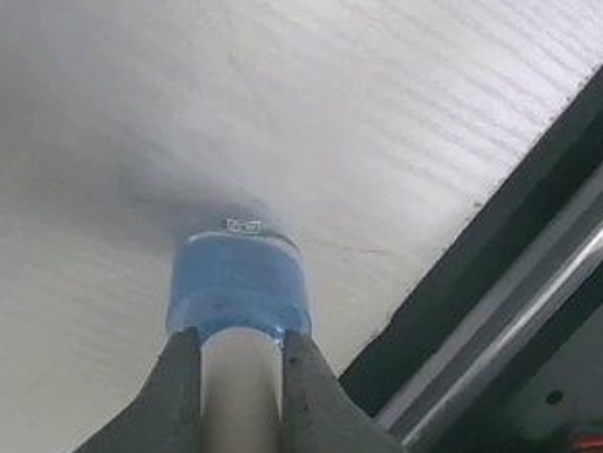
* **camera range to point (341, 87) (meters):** 0.195
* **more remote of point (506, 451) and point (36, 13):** point (506, 451)
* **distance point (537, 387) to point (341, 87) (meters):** 0.132
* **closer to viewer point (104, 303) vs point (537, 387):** point (104, 303)
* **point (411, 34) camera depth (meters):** 0.193
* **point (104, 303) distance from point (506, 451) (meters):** 0.145
